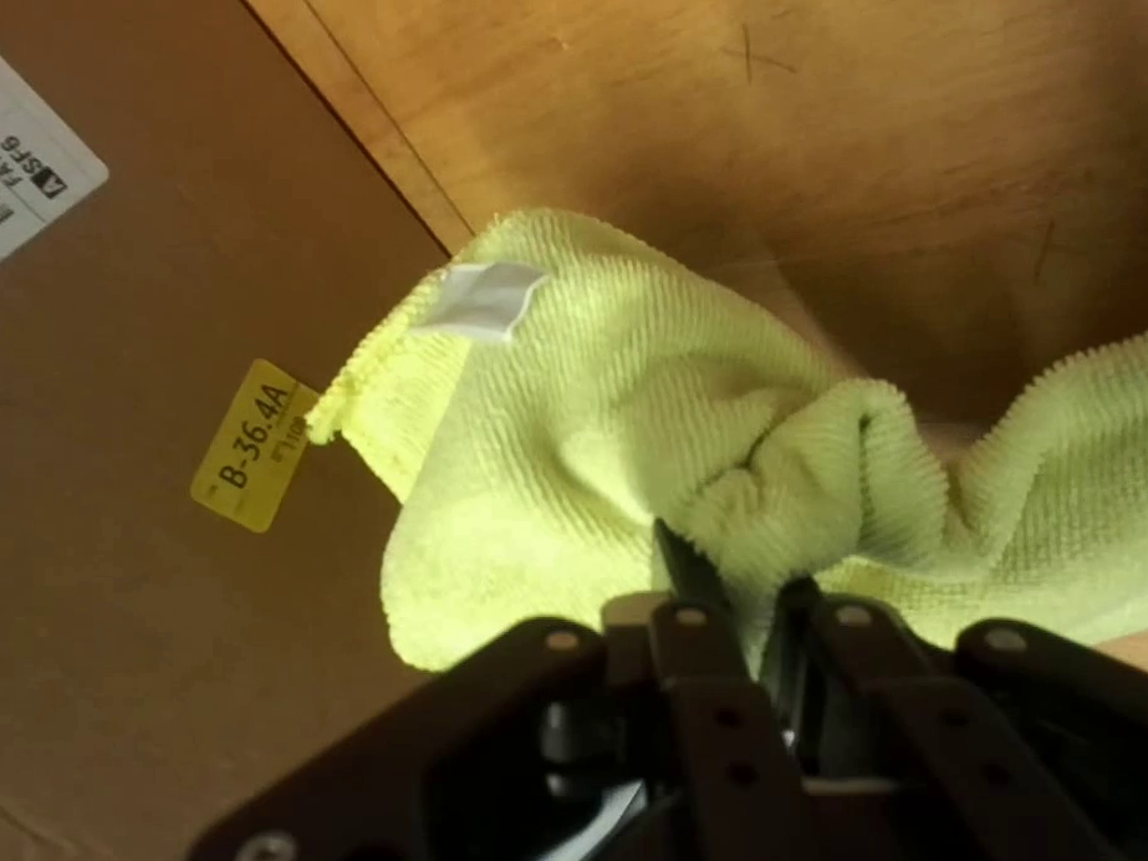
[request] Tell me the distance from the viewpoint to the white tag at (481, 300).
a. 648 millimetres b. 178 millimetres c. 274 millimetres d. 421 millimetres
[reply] b
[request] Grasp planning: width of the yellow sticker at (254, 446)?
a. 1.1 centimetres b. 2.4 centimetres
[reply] b
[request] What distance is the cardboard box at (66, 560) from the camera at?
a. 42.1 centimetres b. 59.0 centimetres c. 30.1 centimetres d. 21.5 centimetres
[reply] d
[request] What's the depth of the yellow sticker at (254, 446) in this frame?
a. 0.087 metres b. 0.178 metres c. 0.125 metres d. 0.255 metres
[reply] d
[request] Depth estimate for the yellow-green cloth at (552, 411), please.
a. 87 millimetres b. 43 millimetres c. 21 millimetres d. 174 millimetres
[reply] d
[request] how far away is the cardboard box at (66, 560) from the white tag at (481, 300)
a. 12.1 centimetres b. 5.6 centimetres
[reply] a
